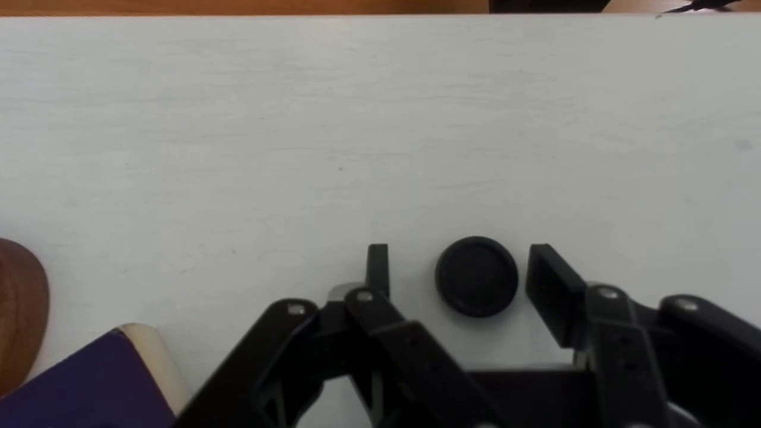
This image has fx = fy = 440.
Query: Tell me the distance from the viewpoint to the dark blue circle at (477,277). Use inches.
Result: 6.6 in
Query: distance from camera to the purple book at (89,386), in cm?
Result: 13.2 cm
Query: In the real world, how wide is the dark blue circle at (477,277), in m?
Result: 0.032 m
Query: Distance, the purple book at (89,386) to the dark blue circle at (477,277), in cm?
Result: 13.2 cm
